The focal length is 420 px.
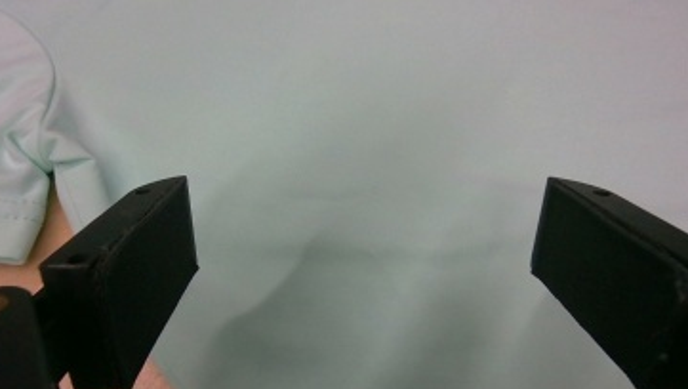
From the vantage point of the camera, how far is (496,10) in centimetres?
17.9

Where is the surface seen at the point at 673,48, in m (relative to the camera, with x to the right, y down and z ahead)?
(0.131, -0.058, 0.168)

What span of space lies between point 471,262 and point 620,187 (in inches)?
2.30

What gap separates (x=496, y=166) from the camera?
5.64 inches

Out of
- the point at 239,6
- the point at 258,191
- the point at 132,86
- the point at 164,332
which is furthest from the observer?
the point at 239,6

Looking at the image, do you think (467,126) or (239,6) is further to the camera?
(239,6)

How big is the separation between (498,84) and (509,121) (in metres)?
0.017

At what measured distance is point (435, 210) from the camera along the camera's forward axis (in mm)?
136

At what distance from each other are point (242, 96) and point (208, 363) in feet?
0.316

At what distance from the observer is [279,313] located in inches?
4.75

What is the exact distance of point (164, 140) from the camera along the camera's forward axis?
0.150 metres

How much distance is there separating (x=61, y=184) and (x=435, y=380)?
0.452ft

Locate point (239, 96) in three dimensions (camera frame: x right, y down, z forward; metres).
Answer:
(-0.041, -0.038, 0.159)

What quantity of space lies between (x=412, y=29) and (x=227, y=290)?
0.127m

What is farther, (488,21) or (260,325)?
(488,21)

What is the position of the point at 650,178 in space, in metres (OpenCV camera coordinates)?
(0.103, -0.005, 0.141)

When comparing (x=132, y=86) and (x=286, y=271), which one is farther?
(x=132, y=86)

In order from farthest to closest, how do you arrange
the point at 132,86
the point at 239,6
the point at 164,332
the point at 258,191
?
the point at 239,6 → the point at 132,86 → the point at 258,191 → the point at 164,332

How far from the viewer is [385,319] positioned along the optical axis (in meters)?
0.120

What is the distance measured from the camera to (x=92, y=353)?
0.064 meters

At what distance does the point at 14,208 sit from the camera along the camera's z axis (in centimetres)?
13.3

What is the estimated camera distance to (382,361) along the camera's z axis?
11.5cm

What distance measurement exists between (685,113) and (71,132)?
0.227 meters
